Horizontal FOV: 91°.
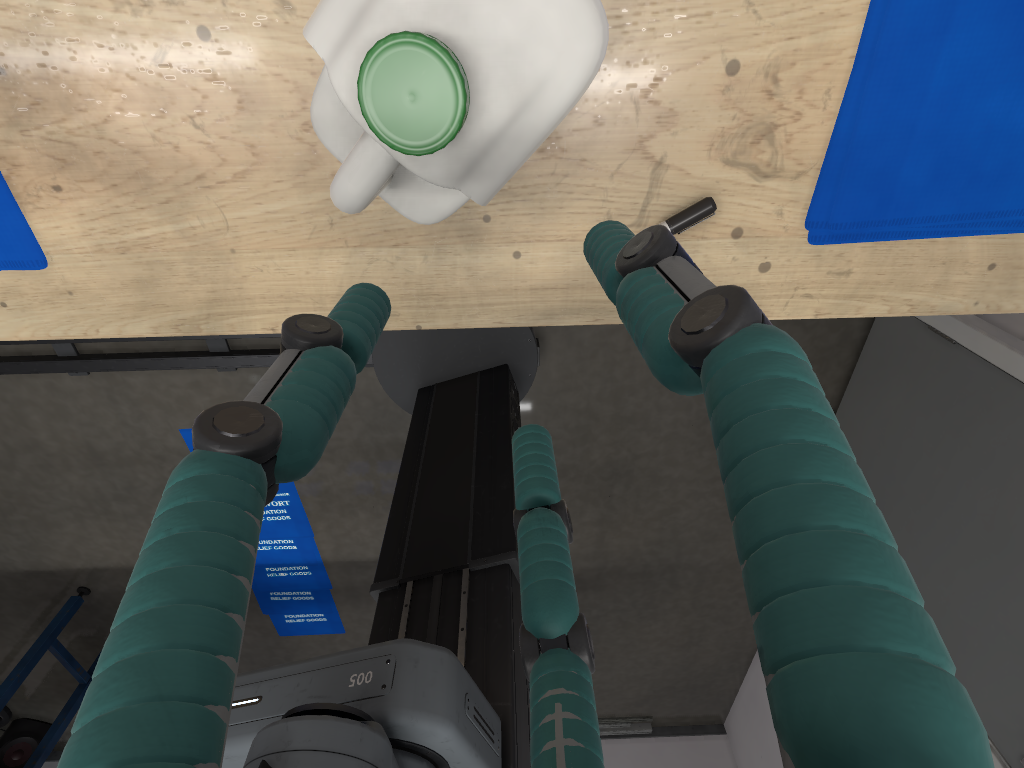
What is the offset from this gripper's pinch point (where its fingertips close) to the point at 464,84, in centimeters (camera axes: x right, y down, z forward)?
(-1.7, -11.7, 4.7)

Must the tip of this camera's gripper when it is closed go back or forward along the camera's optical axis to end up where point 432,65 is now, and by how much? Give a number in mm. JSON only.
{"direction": "forward", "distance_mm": 42}

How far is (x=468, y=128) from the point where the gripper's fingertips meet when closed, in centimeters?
14.6

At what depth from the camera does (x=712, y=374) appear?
78 mm

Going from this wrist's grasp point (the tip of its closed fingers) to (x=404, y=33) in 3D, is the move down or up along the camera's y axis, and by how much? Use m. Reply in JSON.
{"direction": "up", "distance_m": 0.131}

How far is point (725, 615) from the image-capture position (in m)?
2.409

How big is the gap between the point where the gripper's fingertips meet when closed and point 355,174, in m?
0.167

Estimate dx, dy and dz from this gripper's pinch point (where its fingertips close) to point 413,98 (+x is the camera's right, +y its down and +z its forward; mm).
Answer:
(-39, -111, 48)

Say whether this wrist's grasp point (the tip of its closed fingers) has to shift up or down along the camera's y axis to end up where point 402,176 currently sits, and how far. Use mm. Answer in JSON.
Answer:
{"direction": "up", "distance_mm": 142}

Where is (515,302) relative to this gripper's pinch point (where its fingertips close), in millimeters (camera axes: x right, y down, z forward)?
(7, -83, 409)

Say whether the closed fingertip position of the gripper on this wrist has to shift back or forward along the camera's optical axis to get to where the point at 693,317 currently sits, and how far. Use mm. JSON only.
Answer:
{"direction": "back", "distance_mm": 81}

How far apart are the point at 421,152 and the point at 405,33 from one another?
0.044 meters

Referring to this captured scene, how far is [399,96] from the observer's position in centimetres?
21.4

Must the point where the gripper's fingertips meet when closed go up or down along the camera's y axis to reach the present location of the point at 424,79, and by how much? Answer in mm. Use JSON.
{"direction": "up", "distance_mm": 117}

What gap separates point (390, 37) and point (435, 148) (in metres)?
0.044

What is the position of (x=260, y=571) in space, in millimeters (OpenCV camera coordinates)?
(-1068, 796, 2131)

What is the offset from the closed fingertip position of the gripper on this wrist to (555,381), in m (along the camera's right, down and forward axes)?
(0.147, 0.002, 1.492)

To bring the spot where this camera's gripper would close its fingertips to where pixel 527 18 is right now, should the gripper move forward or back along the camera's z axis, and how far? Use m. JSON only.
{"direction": "forward", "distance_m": 0.072}

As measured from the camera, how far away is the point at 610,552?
84.03 inches

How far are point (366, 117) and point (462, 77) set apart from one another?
0.045m
